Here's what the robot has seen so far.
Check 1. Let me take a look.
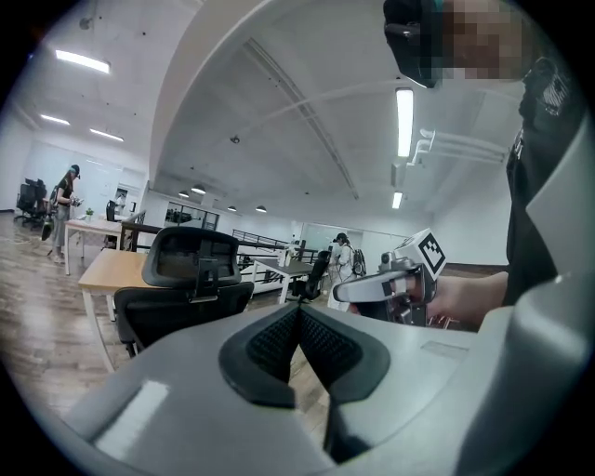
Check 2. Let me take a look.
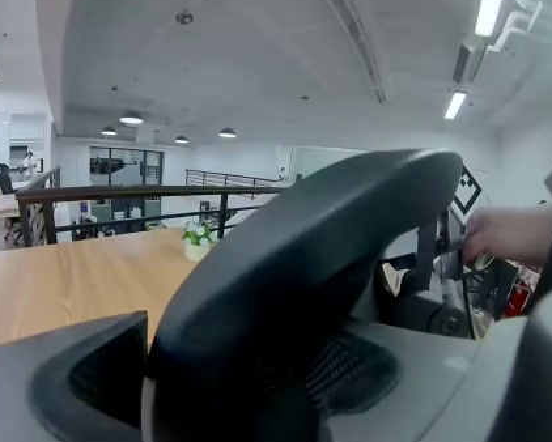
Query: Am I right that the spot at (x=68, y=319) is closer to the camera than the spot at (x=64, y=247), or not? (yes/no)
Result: Yes.
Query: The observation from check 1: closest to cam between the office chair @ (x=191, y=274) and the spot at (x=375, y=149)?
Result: The office chair @ (x=191, y=274).
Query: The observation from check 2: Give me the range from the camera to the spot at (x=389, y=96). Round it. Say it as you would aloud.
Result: Fourteen feet.
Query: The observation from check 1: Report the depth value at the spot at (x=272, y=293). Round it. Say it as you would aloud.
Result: Nine feet.
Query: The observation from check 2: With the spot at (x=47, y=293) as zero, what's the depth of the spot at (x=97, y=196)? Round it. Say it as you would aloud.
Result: Two feet.
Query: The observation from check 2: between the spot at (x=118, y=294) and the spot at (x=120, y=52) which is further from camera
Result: The spot at (x=120, y=52).
